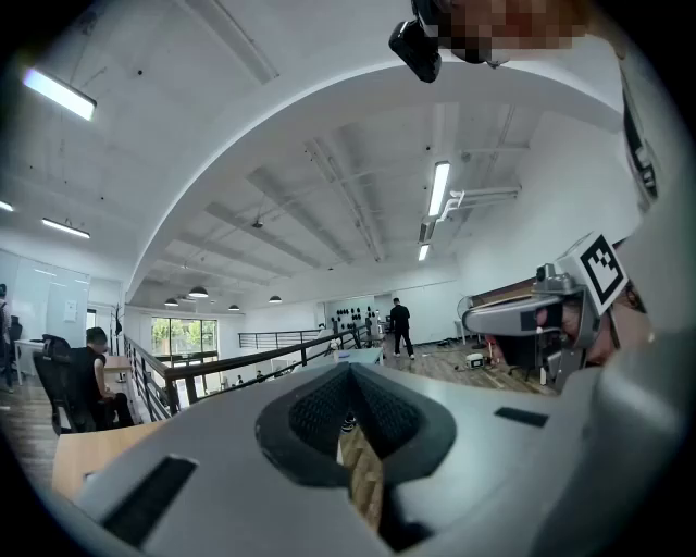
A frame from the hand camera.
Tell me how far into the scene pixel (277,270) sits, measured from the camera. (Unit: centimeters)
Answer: 663
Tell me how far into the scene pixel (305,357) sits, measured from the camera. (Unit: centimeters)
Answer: 207
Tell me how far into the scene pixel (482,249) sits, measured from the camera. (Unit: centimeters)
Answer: 381
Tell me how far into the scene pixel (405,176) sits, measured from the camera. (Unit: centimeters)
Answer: 254
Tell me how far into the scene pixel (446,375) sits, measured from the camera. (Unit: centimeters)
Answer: 259
